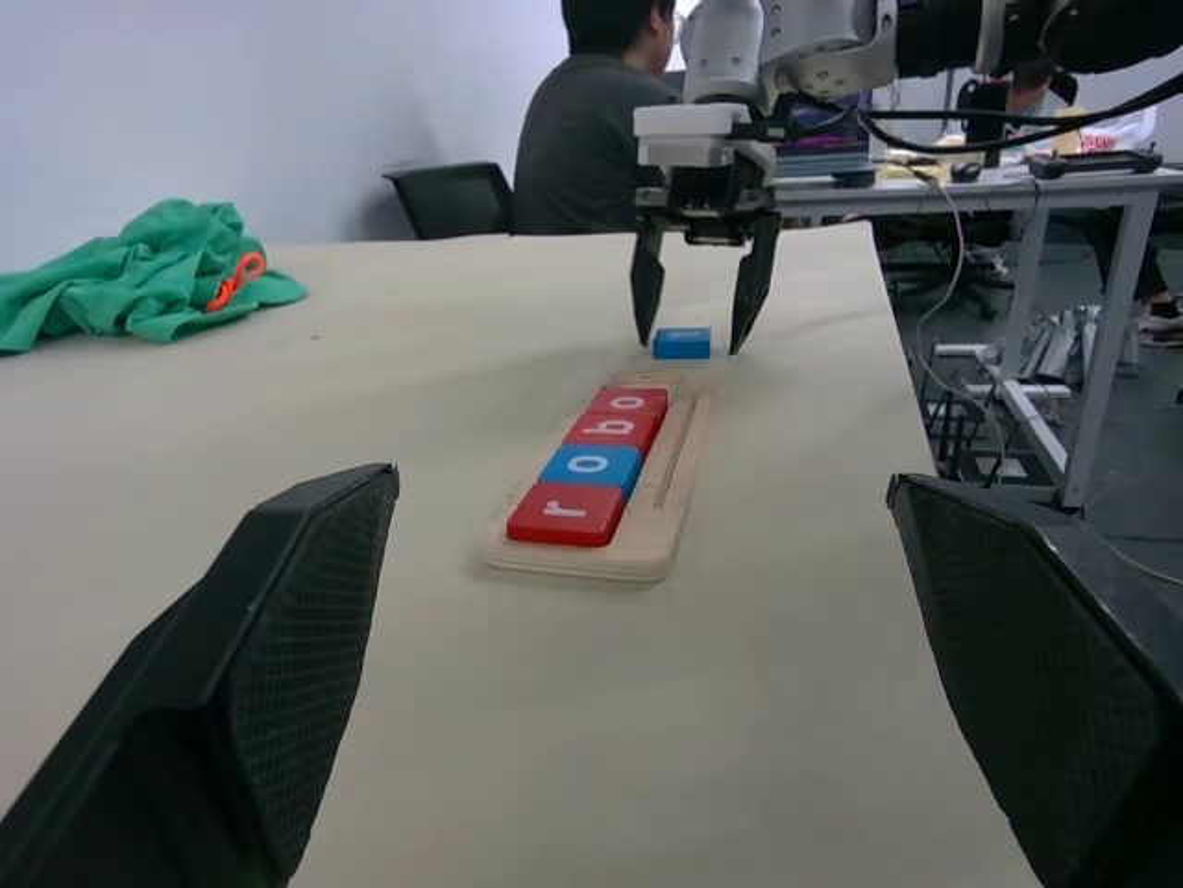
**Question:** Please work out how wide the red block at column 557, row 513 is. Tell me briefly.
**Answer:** Roughly 0.034m.

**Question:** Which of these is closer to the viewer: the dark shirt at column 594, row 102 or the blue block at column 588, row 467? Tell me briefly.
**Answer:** That's the blue block.

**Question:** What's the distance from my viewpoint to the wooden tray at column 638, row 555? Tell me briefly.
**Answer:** The wooden tray at column 638, row 555 sits about 0.208m away.

